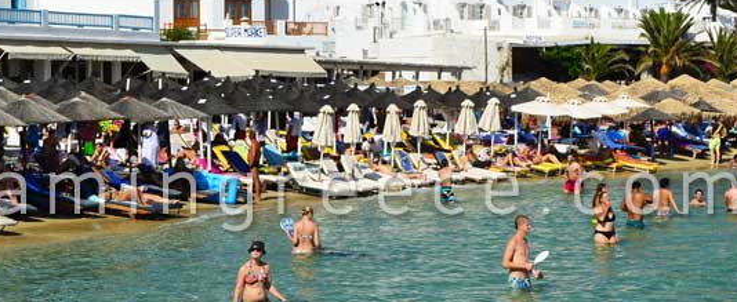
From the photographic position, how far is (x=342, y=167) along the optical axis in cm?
2960

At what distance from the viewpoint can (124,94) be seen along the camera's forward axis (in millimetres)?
30034

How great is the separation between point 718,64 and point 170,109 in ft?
126

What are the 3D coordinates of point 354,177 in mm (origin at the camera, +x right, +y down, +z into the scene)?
(-304, 548, 29405)

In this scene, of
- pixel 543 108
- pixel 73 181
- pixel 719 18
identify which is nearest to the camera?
pixel 73 181

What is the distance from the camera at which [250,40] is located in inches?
1913

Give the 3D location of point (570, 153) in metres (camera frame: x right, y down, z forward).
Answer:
(5.14, 0.07, 36.06)

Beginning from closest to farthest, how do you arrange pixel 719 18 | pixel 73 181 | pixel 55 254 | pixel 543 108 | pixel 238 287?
pixel 238 287 → pixel 55 254 → pixel 73 181 → pixel 543 108 → pixel 719 18

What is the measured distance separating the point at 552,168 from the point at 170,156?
1004 centimetres

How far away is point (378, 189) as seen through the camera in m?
29.6

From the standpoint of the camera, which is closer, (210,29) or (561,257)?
(561,257)

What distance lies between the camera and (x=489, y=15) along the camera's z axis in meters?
61.8

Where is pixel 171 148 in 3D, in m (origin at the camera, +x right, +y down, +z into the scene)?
(-4.42, -0.06, 31.48)

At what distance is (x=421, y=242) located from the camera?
22693 millimetres

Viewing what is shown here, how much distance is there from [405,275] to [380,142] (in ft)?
46.4

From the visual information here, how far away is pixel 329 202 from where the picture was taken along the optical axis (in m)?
27.8

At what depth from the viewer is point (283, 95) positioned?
108 ft

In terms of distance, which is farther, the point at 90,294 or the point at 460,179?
the point at 460,179

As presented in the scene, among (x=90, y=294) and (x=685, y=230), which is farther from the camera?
(x=685, y=230)

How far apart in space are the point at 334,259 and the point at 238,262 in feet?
4.73

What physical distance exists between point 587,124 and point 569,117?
17.8 ft

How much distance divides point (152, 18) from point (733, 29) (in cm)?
3913

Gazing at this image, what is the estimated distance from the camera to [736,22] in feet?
249
